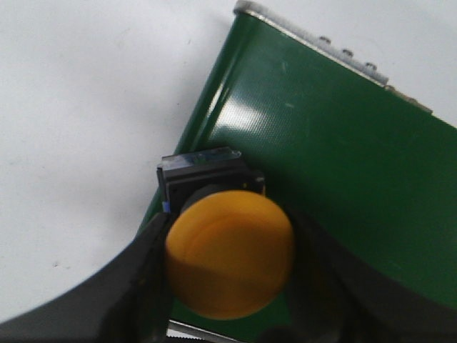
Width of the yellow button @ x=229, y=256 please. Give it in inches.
1.4
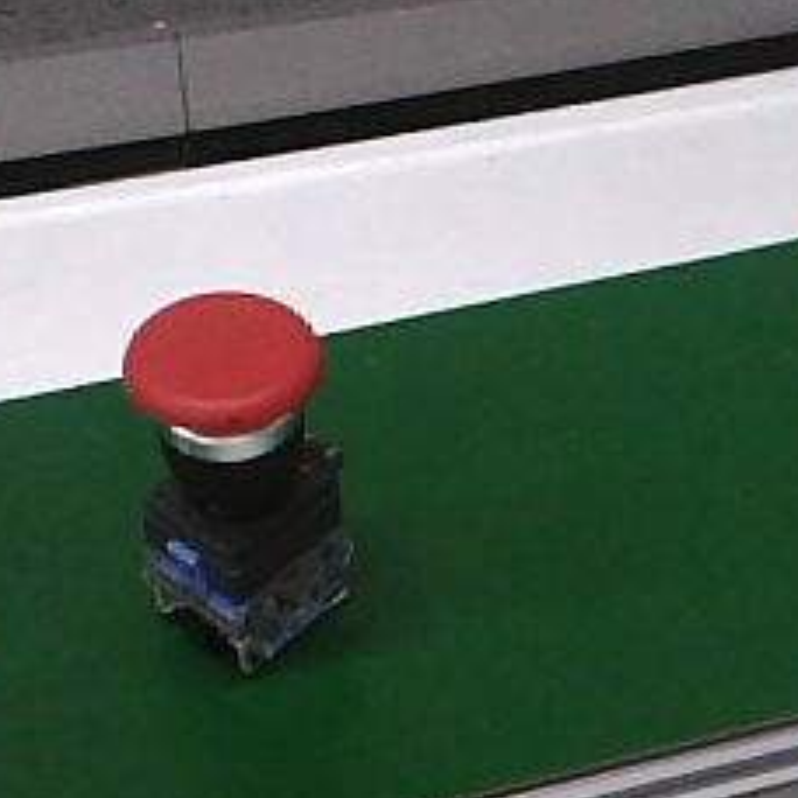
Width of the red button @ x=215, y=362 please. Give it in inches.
1.4
